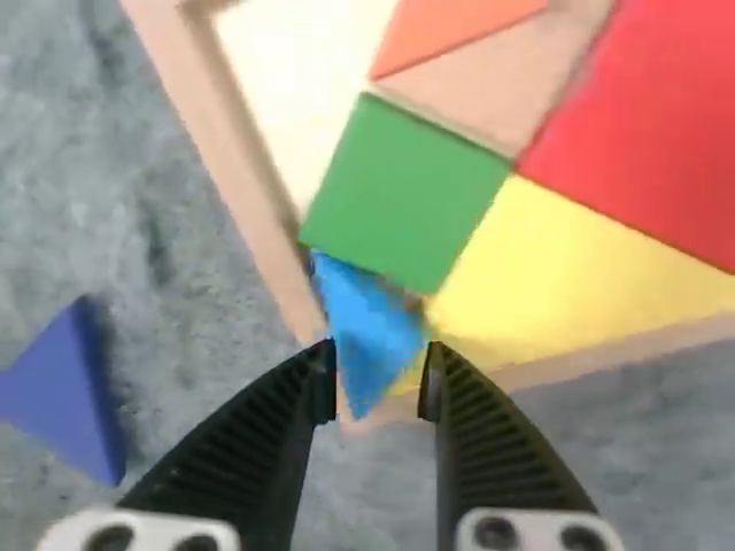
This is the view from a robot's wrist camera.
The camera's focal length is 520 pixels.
- Kindly provide the distance between the spot at pixel (273, 212) and the spot at pixel (154, 405). Answer in cm.
- about 7.9cm
- Looking at this photo, what's the depth of the spot at pixel (276, 341), in cm?
- about 15.2cm
- Can you tell if the spot at pixel (154, 405) is closer to the camera than the spot at pixel (649, 30)?
- nope
